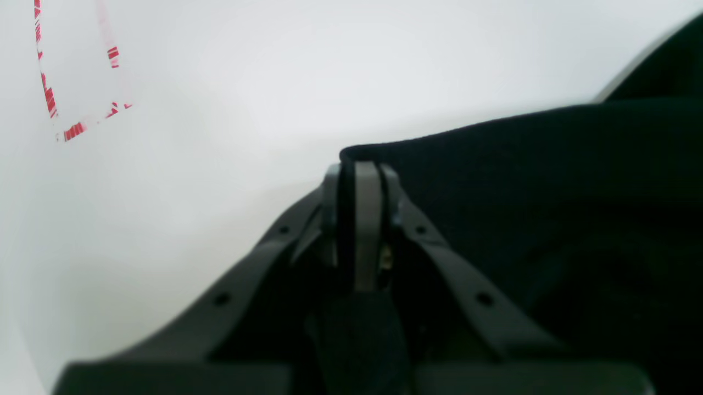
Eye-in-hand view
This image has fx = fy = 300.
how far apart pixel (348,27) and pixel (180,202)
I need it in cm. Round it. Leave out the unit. 15
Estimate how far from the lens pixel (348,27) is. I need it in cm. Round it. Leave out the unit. 16
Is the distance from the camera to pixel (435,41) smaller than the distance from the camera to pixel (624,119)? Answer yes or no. no
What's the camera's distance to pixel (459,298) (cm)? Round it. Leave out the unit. 6
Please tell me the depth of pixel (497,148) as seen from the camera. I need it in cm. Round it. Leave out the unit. 13
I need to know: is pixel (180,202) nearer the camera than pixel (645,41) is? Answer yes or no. no
